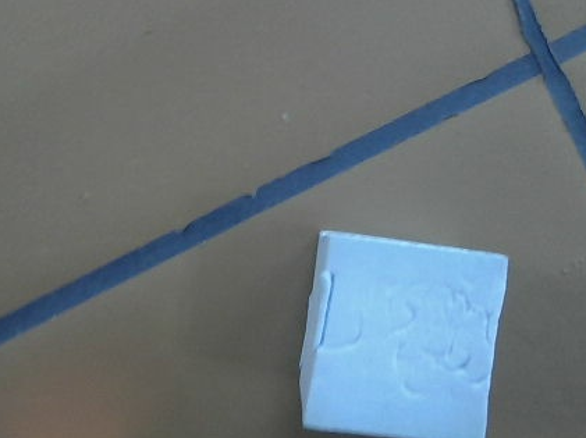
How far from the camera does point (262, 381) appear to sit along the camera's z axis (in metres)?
0.27

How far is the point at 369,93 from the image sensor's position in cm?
26.4

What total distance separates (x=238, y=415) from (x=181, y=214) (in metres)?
0.08

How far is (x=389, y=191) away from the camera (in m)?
0.27

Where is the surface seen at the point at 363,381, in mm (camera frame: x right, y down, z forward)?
(23, 52, 207)

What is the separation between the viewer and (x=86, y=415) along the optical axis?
26.4 centimetres

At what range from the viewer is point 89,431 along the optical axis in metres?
0.26

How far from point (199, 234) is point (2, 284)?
81 mm

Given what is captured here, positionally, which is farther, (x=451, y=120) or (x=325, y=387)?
(x=451, y=120)

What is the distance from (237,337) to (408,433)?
8.5cm

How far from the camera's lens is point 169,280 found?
264 millimetres

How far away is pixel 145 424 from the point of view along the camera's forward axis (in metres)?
0.26

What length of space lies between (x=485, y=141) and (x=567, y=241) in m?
0.05

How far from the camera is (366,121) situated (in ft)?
0.87

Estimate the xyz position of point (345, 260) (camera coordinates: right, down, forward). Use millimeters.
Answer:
(17, 13, 207)

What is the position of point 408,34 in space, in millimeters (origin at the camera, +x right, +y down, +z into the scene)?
(48, -76, 264)

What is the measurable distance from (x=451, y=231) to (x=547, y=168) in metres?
0.05

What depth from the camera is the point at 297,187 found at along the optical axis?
265 millimetres

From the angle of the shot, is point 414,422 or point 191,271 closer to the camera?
point 414,422

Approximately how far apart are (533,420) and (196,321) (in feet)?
0.47
